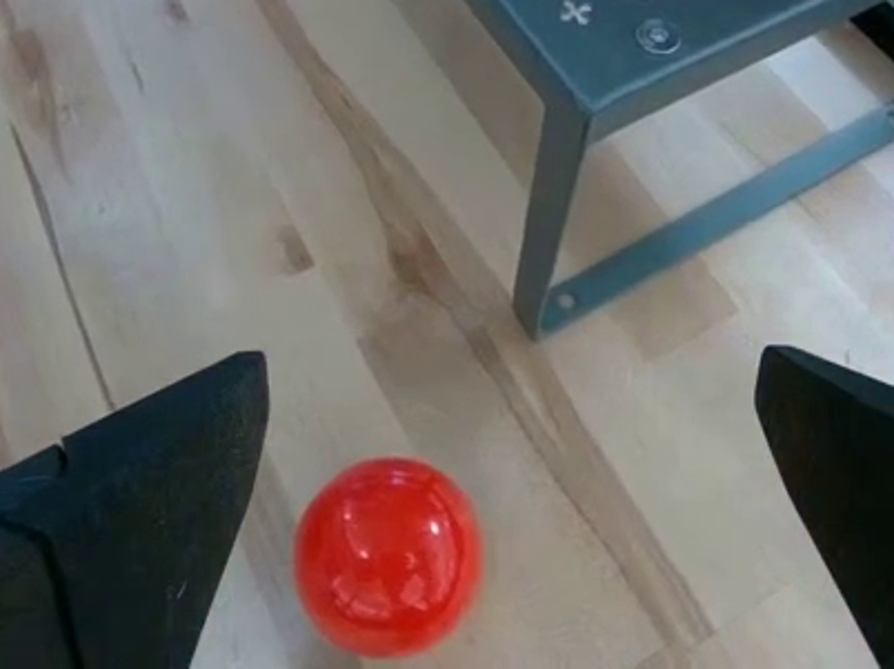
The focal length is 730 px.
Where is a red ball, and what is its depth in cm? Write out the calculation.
Position in the image: (390, 556)
Opposite edges: (296, 557), (483, 557)
Size in pixels = 483 - 296 = 187 px
Physical size: about 5.2 cm
Depth = focal length * physical size / size in pixels = 730 * 5.2 / 187 = 20.3 cm
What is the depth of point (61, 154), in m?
0.300
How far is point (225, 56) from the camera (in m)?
0.324
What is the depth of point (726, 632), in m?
0.223
